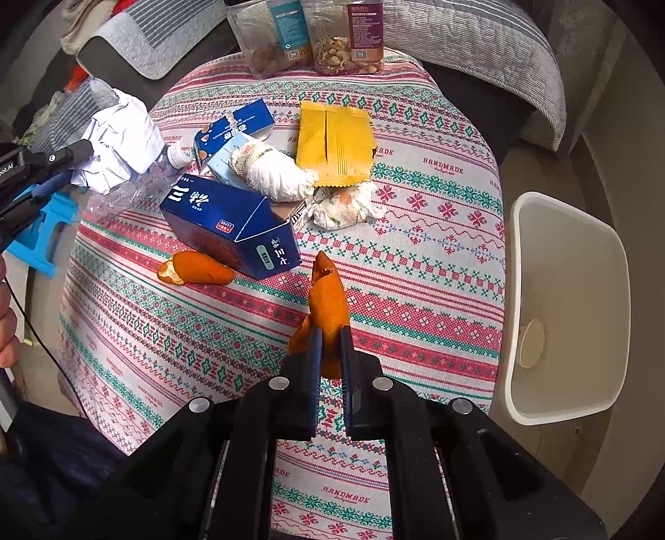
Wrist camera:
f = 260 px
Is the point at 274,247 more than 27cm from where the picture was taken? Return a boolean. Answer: False
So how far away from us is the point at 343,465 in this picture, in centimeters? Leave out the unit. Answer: 16.3
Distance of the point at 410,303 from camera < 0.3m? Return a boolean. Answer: True
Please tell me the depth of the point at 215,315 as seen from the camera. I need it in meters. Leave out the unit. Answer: 0.209
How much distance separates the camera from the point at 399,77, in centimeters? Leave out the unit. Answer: 24.3
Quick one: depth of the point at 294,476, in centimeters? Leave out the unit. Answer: 16.3
